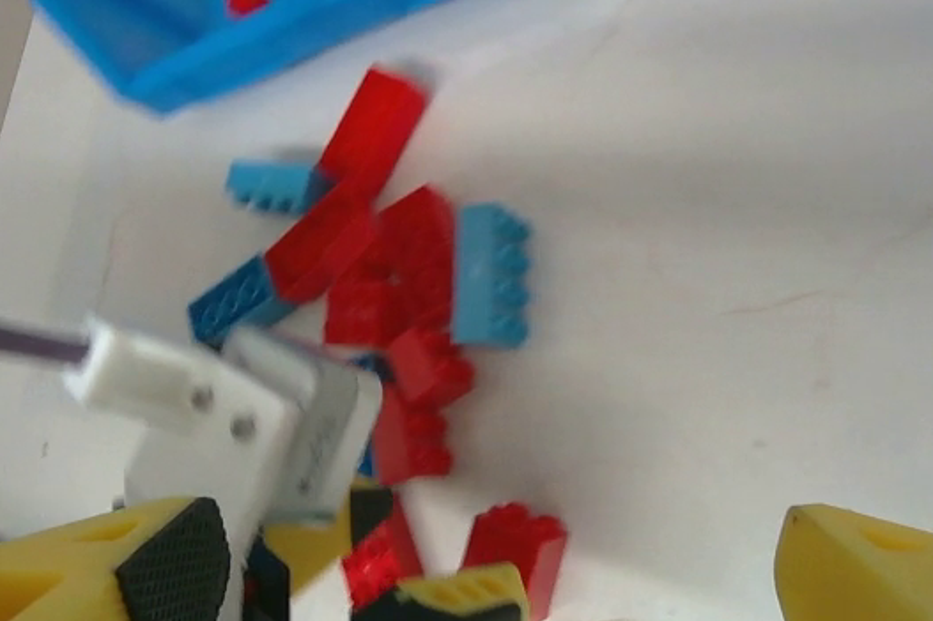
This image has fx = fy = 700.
If I'm looking into the lens and want the light blue lego at x=489, y=259 moved next to the blue brick at x=246, y=299, do I move it to my right or left?
[1] right [2] left
1
Scanning the image right to left, which of the light blue lego at x=489, y=259 or the blue brick at x=246, y=299 would the arm reach last?
[1] the blue brick [2] the light blue lego
1
